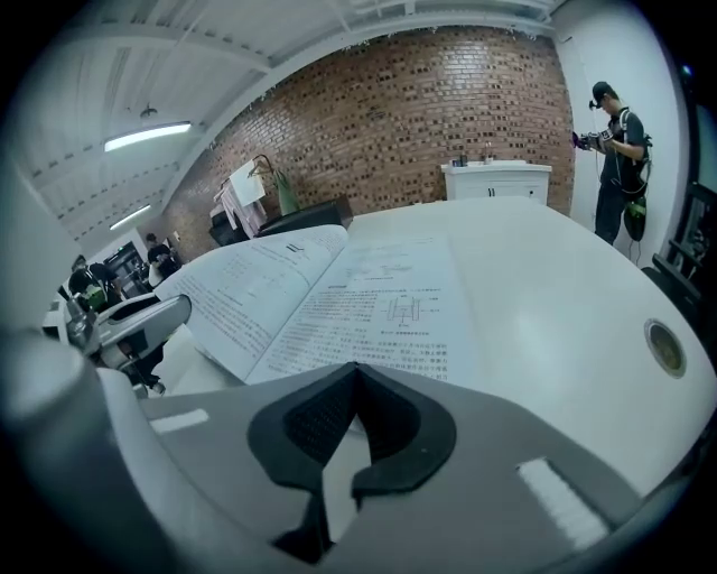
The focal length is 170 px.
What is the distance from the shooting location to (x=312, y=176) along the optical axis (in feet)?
6.432

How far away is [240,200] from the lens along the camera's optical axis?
191.9cm

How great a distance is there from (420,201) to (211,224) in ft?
13.625

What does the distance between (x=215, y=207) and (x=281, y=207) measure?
181.6 centimetres

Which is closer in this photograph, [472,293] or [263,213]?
[472,293]

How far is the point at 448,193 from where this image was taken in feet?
5.293

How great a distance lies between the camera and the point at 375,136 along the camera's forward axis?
59.61 inches

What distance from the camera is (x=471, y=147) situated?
51.87 inches

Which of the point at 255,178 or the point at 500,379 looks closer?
the point at 500,379

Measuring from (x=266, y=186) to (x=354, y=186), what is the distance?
136.9 centimetres

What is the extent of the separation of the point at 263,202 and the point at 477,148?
2958mm

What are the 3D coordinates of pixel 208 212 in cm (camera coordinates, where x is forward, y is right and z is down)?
(273.4, -315.6, -144.6)

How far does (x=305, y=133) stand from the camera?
1.631 meters

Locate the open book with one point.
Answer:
[324, 297]

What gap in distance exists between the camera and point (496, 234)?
21.8 cm

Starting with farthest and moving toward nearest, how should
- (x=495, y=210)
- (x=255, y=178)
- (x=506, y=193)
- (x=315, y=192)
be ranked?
(x=315, y=192) > (x=255, y=178) > (x=506, y=193) > (x=495, y=210)

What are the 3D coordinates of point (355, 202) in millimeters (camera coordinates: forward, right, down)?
(2057, -33, -1010)

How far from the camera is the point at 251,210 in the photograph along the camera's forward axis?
2074mm
